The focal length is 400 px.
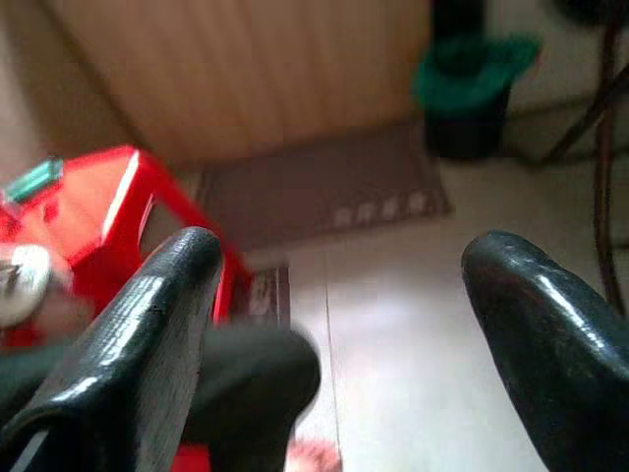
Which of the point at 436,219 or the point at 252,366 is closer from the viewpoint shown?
the point at 252,366

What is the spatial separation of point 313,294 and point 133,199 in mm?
433

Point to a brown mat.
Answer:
(324,192)

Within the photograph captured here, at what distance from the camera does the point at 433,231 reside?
3.025ft

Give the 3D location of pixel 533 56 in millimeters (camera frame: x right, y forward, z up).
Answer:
(522, 951, 425)

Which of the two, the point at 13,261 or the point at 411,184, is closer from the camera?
the point at 13,261

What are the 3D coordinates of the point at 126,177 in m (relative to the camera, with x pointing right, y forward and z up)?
(-0.318, 0.665, 0.094)

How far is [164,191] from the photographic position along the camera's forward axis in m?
0.73

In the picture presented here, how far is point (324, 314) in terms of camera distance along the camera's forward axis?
0.87 m

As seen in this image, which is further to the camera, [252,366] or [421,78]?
[421,78]

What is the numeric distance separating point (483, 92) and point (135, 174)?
2.562 ft

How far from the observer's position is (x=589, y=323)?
61mm

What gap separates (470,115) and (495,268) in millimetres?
1007

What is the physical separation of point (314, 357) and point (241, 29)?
92.9 centimetres

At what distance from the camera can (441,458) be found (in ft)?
2.17

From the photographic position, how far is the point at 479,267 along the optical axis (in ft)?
0.30

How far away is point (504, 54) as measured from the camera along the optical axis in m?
1.00

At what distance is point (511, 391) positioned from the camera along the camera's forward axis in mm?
79
